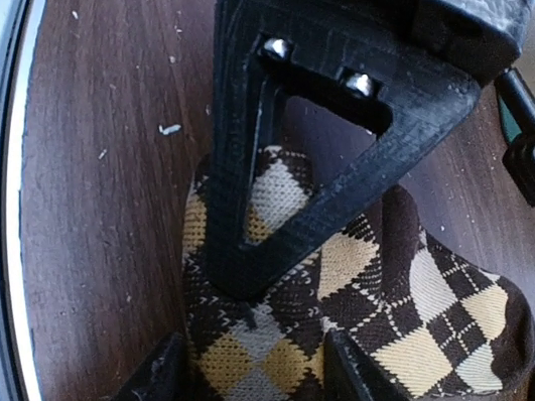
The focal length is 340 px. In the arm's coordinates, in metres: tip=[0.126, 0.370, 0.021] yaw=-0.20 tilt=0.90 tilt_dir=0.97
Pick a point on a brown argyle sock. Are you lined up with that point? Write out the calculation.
Brown argyle sock: pixel (444, 325)
Where the gripper would land if lowered vertically: (255, 348)
Error right in the image ≈ 0.102 m
Error up in the image ≈ -0.006 m (measured in the arm's xy plane; from this camera angle, the point appears above the landing spot)
Image right, in the arm's axes = (cos(yaw), sin(yaw)) = (cos(-0.20), sin(-0.20)) = (0.980, -0.199)
Image up, in the arm's axes = (-sin(yaw), cos(yaw)) = (0.199, 0.980)
Move = error right * image right + error up * image up = 0.102 * (0.980, -0.199) + (-0.006) * (0.199, 0.980) = (0.099, -0.026) m
Target = tip + move = (0.126, 0.370) + (0.099, -0.026) = (0.225, 0.344) m
Distance to move = sqrt(0.099^2 + (-0.026)^2) = 0.102 m
Lined up (within 0.02 m)? 0.102 >= 0.02, so no
